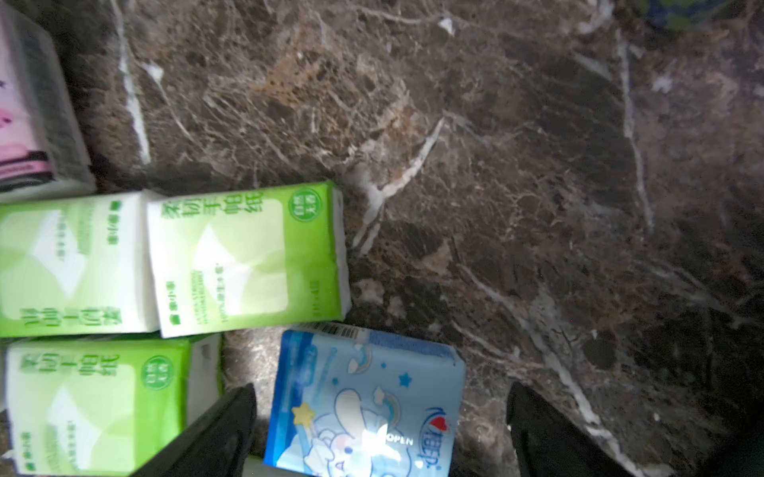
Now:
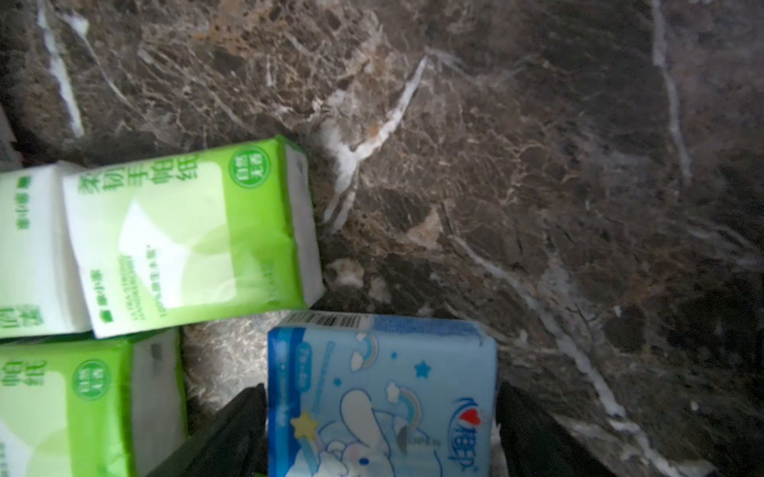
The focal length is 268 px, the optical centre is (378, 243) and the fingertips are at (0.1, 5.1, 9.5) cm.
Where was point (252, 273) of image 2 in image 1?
[301, 290]
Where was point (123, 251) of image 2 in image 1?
[195, 267]
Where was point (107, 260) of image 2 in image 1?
[181, 274]
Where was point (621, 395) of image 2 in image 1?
[596, 406]
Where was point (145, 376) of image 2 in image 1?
[197, 372]
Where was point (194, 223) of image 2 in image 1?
[256, 247]
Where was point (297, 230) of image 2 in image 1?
[337, 257]
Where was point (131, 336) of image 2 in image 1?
[191, 337]
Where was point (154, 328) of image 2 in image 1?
[213, 331]
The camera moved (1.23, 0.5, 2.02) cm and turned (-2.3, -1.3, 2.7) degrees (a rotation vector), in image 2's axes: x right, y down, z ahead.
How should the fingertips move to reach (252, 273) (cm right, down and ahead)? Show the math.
Match in image 1: (301, 290)
Lens distortion: small
Corrected for the turn = (301, 290) rotated by (2.3, 1.3, -2.7) degrees = (310, 282)
Disparity in x = 310 - 252 = 58 px
Pixels from centre = 310 - 378 = -68 px
Depth = (focal length * move right - pixels from centre * move ahead) / disparity = (268 * 1.23 - (-68) * 2.02) / 58 = (329.64 - (-137.36)) / 58 = 467 / 58 = 8.1 cm
Right of the camera = (x - centre x) * depth / focal length = (252 - 378) * 8.1 / 268 = -3.8 cm
Down from the camera = (y - centre y) * depth / focal length = (273 - 243) * 8.1 / 268 = 0.9 cm
Offset = (right, down, depth) - fingertips = (-3.8, 0.9, 8.1) - (0.1, 5.1, 9.5) = (-3.9, -4.2, -1.4) cm
If I closed now, would that point be between the fingertips? no
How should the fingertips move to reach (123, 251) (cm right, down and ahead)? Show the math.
Match in image 1: (195, 267)
Lens distortion: small
Corrected for the turn = (195, 267) rotated by (2.3, 1.3, -2.7) degrees = (205, 264)
Disparity in x = 205 - 123 = 82 px
Pixels from centre = 205 - 378 = -173 px
Depth = (focal length * move right - pixels from centre * move ahead) / disparity = (268 * 1.23 - (-173) * 2.02) / 82 = (329.64 - (-349.46)) / 82 = 679.1 / 82 = 8.3 cm
Right of the camera = (x - centre x) * depth / focal length = (123 - 378) * 8.3 / 268 = -7.9 cm
Down from the camera = (y - centre y) * depth / focal length = (251 - 243) * 8.3 / 268 = 0.2 cm
Offset = (right, down, depth) - fingertips = (-7.9, 0.2, 8.3) - (0.1, 5.1, 9.5) = (-8.0, -4.9, -1.2) cm
If I closed now, would that point be between the fingertips? no
